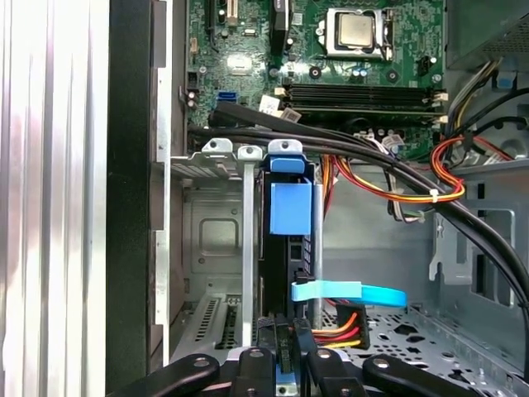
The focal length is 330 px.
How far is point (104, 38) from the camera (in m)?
0.32
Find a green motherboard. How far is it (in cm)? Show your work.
Position in the image: (230, 59)
Edge pixels: (188, 62), (443, 62)
Size in pixels = 443 − 188 = 255 px
Actual size ≈ 24.5 cm
Distance = focal length × actual size / size in pixels = 330 × 24.5 / 255 = 31.7 cm
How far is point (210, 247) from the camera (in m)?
0.32
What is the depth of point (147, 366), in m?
0.15
